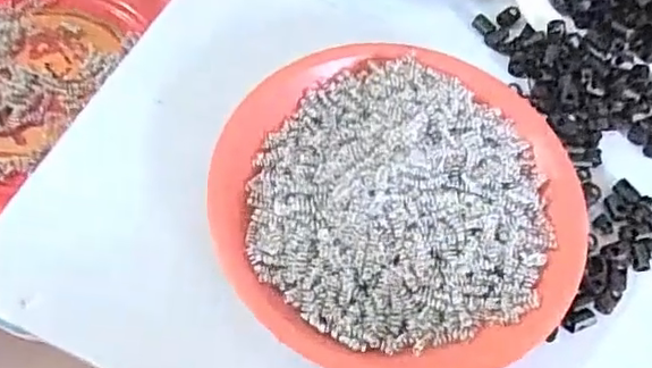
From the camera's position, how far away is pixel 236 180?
34.9 cm

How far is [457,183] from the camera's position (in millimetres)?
355

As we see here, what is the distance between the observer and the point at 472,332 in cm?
32.7

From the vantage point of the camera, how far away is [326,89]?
383 millimetres

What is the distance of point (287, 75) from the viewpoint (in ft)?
1.24

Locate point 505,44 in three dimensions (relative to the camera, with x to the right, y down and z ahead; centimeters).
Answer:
(11.6, -9.0, 42.9)

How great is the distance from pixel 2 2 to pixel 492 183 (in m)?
0.39

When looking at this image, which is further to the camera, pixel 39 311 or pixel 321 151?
pixel 321 151

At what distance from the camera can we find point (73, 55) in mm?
479

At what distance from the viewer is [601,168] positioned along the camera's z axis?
0.40m

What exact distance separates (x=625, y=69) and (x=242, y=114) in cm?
23.6

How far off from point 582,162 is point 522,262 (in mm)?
88

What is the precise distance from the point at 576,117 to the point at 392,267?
16.0 cm

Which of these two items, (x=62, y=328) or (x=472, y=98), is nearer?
(x=62, y=328)

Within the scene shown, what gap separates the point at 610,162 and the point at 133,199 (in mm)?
282

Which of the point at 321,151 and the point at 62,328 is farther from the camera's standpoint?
the point at 321,151

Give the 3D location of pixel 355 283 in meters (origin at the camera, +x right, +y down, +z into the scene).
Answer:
(0.015, 0.049, 0.323)

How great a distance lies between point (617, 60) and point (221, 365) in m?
0.29

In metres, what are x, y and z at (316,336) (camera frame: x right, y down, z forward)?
(-0.004, 0.072, 0.311)

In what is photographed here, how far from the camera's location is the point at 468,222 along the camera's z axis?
1.147 ft

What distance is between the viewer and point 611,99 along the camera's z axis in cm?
40.6
